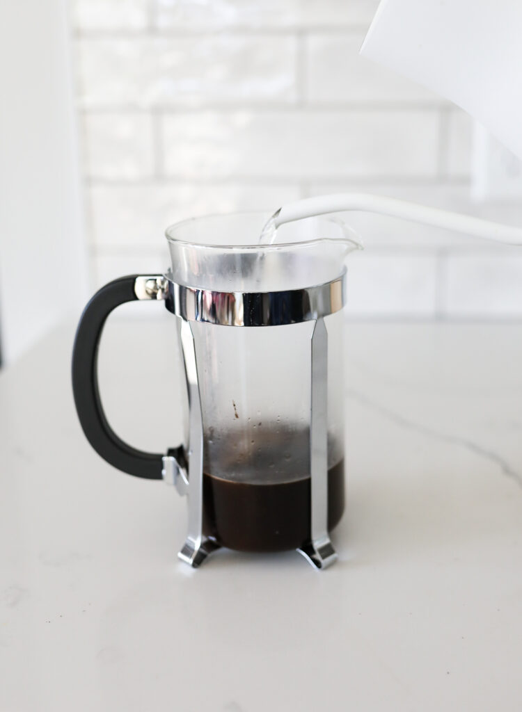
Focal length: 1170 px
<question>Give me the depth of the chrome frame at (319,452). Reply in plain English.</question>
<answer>It's 25.0 inches away.</answer>
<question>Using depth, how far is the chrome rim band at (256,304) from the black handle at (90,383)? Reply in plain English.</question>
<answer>They're about 4.3 inches apart.</answer>
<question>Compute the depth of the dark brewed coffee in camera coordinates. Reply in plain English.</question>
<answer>About 25.0 inches.</answer>
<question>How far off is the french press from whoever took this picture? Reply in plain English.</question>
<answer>Depth: 24.8 inches.</answer>
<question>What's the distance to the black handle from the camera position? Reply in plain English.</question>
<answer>Roughly 25.5 inches from the viewpoint.</answer>
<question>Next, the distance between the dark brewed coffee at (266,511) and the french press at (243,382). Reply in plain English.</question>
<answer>My estimate is 2.8 inches.</answer>
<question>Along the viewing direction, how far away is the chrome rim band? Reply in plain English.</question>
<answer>23.8 inches, roughly.</answer>
